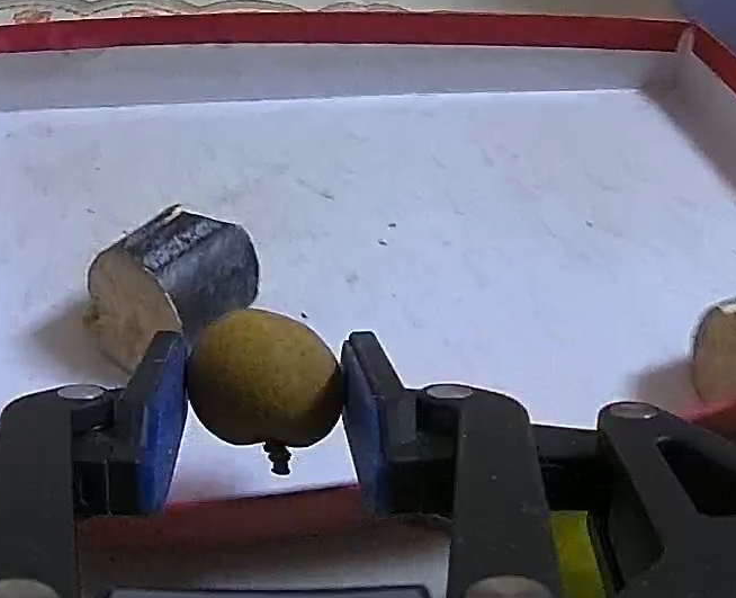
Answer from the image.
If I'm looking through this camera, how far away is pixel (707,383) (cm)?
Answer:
22.7 centimeters
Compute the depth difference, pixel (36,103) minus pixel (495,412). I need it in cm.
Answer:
18.2 centimeters
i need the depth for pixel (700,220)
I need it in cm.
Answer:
29.7 centimeters
